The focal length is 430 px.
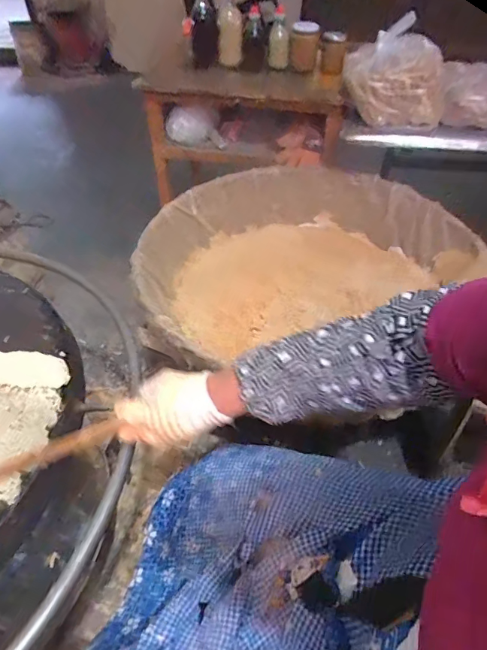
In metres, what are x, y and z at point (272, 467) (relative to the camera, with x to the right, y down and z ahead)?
(0.039, 0.193, 0.595)

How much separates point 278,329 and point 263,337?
46mm

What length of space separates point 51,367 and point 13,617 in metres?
0.322

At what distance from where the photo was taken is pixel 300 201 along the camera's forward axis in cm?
122.7

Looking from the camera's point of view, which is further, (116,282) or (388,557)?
(116,282)

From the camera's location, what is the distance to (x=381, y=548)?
1.491 ft

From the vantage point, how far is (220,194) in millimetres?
1202

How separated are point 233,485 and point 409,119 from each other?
807 millimetres

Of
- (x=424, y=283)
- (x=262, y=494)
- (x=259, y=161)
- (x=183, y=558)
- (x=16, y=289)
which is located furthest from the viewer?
(x=259, y=161)

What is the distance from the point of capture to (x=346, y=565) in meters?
0.465

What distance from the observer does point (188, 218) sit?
44.21 inches

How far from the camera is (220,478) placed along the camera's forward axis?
630mm

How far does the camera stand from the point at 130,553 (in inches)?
36.64

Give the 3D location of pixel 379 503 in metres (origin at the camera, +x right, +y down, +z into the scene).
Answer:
(0.154, 0.202, 0.496)

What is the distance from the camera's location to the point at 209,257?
113.8 cm

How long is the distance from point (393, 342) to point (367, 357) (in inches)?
1.13

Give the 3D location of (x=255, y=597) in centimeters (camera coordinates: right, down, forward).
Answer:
(1.4, 30.8, 49.4)

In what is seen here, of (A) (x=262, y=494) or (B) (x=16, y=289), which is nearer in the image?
(A) (x=262, y=494)

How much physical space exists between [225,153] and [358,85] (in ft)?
1.527

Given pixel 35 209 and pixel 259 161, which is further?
pixel 35 209

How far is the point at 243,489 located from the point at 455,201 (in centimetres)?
112.2

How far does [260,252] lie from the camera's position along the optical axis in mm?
1149

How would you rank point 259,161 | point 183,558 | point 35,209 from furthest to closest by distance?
1. point 35,209
2. point 259,161
3. point 183,558
